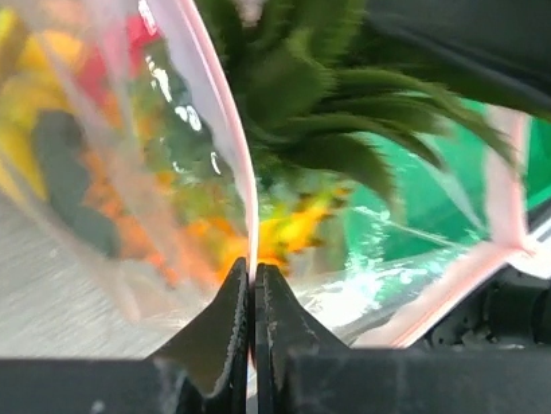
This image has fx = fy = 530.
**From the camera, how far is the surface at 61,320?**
Approx. 36.0 cm

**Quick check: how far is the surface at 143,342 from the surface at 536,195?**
Approx. 40.9 cm

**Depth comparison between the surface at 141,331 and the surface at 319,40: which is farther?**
The surface at 141,331

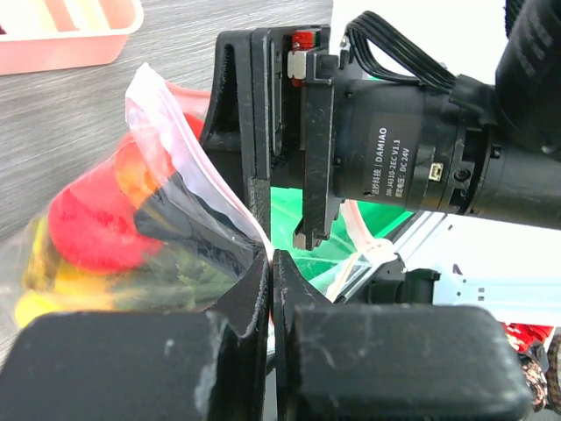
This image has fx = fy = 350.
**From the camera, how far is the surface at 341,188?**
Approx. 15.5 cm

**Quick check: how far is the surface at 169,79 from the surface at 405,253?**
Approx. 52.3 cm

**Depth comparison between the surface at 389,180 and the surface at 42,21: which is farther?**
The surface at 42,21

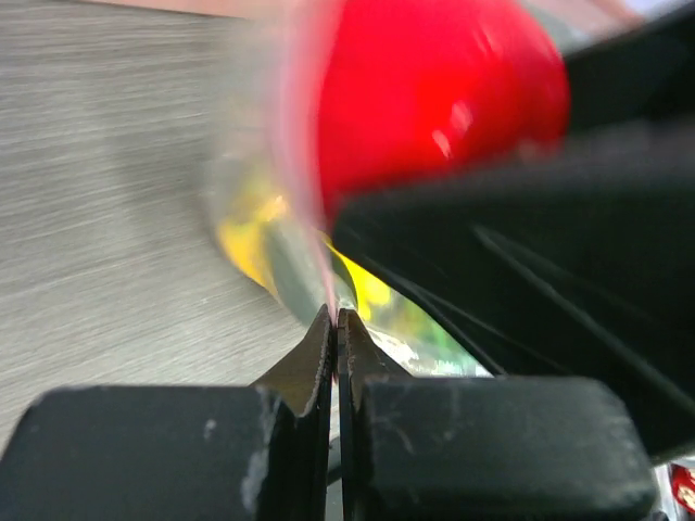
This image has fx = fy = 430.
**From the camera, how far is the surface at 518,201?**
Approx. 7.1 cm

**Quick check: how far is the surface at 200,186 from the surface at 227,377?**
Approx. 17.0 cm

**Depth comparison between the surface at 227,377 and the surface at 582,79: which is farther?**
The surface at 227,377

